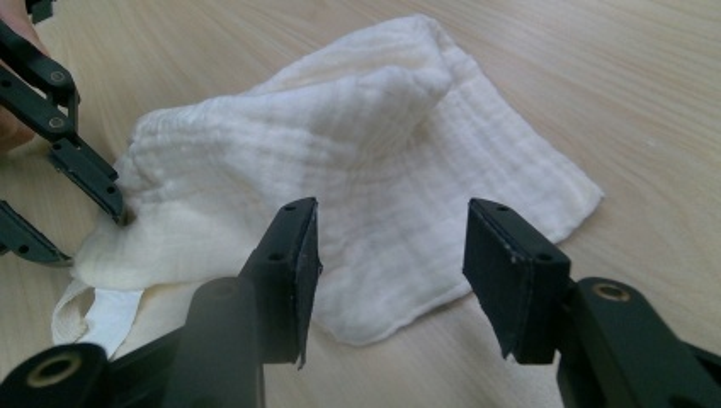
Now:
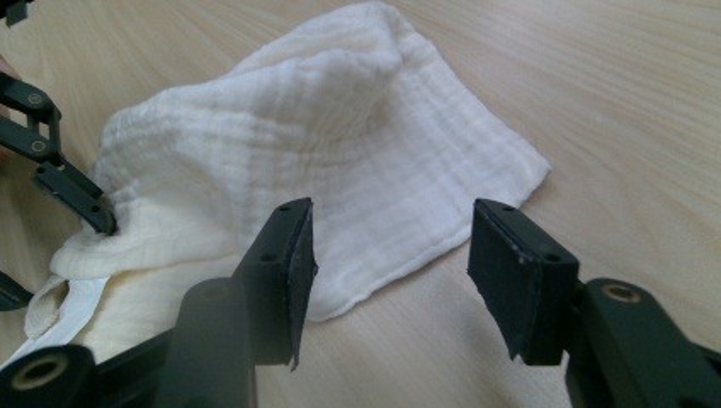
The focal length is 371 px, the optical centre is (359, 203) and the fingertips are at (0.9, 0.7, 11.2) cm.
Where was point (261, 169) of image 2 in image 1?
[313, 187]
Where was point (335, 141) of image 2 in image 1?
[380, 158]
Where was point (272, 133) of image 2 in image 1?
[327, 151]
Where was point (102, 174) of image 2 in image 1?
[133, 172]
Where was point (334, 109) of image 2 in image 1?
[387, 128]
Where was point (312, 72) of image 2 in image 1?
[371, 90]
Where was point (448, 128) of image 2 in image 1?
[491, 147]
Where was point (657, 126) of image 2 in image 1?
[715, 153]
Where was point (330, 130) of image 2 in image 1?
[378, 148]
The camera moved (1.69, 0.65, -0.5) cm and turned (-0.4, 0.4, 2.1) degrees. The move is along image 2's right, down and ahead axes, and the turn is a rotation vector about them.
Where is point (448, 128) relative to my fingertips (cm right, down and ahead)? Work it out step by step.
In image 1: (491, 147)
Lens distortion: small
With the camera's turn undone = (491, 147) rotated by (0.4, -0.4, -2.1) degrees = (486, 140)
Disparity in x = 486 - 448 = 38 px
Pixels from centre = 486 - 359 = 127 px
Depth = (focal length * move right - pixels from centre * move ahead) / disparity = (371 * 1.69 - 127 * (-0.5)) / 38 = (626.99 - (-63.5)) / 38 = 690.49 / 38 = 18.2 cm
Right of the camera = (x - centre x) * depth / focal length = (448 - 359) * 18.2 / 371 = 4.4 cm
Down from the camera = (y - centre y) * depth / focal length = (128 - 203) * 18.2 / 371 = -3.7 cm
From the fingertips = (right, down, depth) - fingertips = (4.4, -3.7, 18.2) - (0.9, 0.7, 11.2) = (3.5, -4.4, 7.0) cm
Would closing now pinch that exact spot? no
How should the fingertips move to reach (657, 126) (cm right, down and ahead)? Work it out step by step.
In image 1: (715, 153)
Lens distortion: small
With the camera's turn undone = (715, 153) rotated by (0.4, -0.4, -2.1) degrees = (708, 138)
Disparity in x = 708 - 657 = 51 px
Pixels from centre = 708 - 359 = 349 px
Depth = (focal length * move right - pixels from centre * move ahead) / disparity = (371 * 1.69 - 349 * (-0.5)) / 51 = (626.99 - (-174.5)) / 51 = 801.49 / 51 = 15.7 cm
Right of the camera = (x - centre x) * depth / focal length = (657 - 359) * 15.7 / 371 = 12.6 cm
Down from the camera = (y - centre y) * depth / focal length = (126 - 203) * 15.7 / 371 = -3.3 cm
From the fingertips = (right, down, depth) - fingertips = (12.6, -3.3, 15.7) - (0.9, 0.7, 11.2) = (11.7, -4.0, 4.5) cm
Would closing now pinch that exact spot? no
